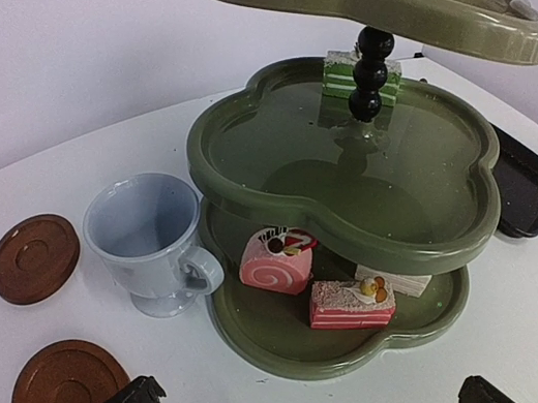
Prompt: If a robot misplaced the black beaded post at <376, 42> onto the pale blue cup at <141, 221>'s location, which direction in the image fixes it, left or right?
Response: right

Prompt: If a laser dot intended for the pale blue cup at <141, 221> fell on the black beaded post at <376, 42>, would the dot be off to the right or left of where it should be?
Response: right

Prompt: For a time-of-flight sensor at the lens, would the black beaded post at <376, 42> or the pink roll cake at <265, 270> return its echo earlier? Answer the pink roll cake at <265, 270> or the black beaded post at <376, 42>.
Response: the black beaded post

